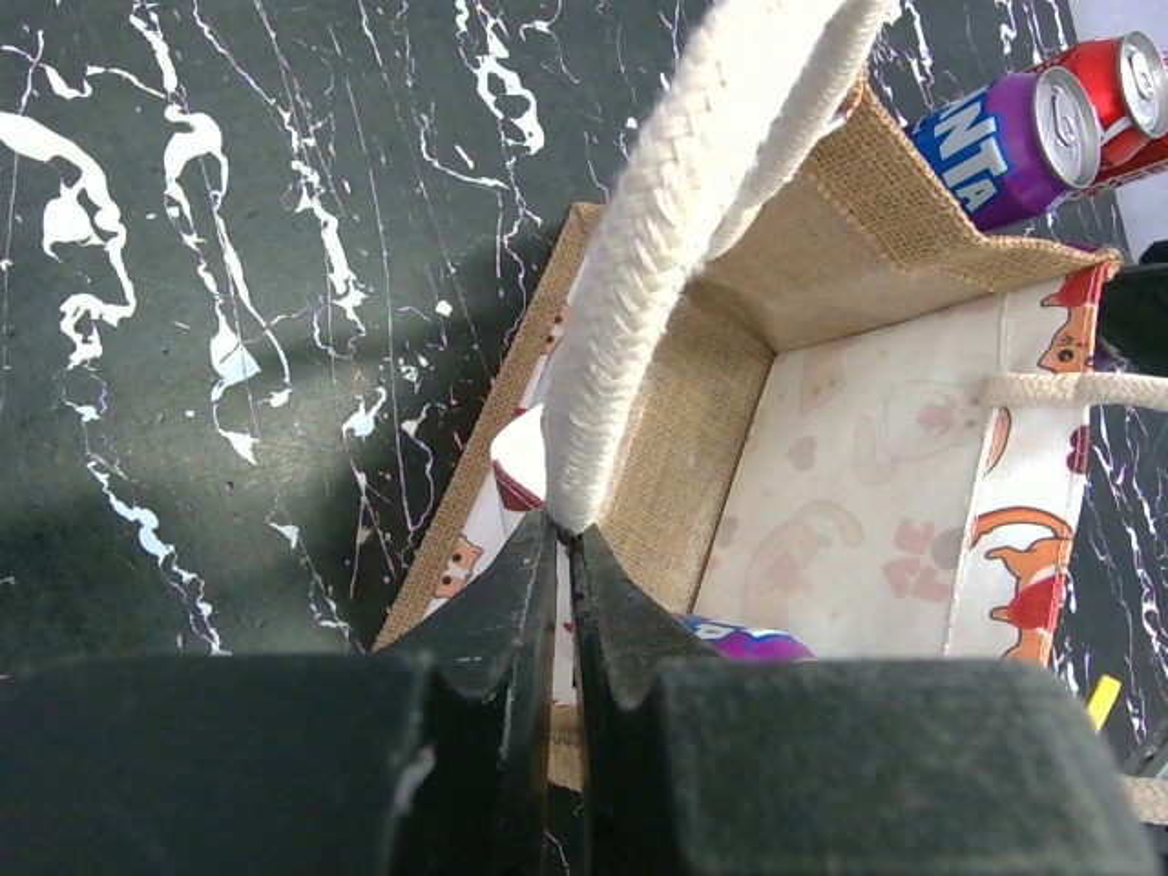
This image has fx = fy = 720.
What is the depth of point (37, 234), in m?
0.22
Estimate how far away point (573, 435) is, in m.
0.10
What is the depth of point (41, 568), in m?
0.21
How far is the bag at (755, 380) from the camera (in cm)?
25.4
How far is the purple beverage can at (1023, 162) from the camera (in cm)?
32.3
